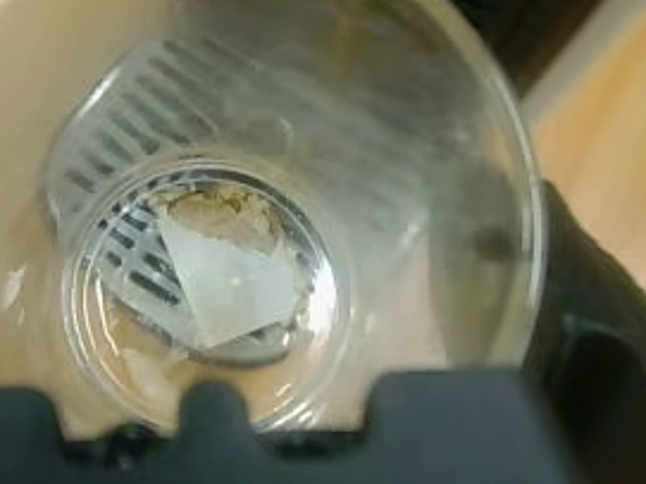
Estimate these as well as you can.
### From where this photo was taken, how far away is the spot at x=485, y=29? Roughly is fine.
13 centimeters

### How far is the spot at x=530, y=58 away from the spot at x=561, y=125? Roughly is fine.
9 centimeters

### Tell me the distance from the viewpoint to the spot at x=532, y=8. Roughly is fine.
12 centimeters

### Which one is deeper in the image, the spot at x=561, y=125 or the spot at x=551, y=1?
the spot at x=561, y=125

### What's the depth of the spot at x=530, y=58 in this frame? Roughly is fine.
14 centimeters

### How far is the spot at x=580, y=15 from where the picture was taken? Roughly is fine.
13 centimeters

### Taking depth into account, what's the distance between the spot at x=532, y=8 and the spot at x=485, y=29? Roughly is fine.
1 centimeter

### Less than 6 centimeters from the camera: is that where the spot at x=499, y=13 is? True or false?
false

